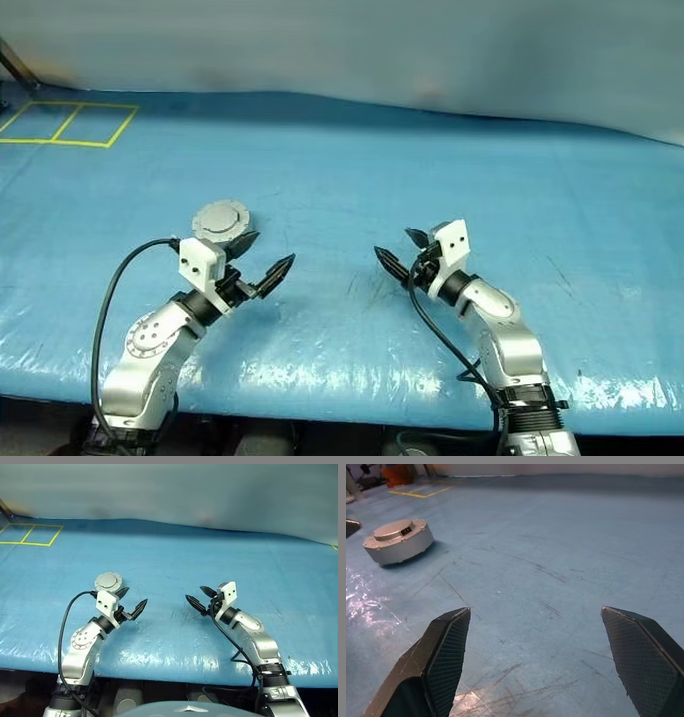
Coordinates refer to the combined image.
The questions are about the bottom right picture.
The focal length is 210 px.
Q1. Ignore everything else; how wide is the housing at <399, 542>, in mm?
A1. 92 millimeters

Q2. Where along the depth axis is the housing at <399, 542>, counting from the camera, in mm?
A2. 280 millimeters

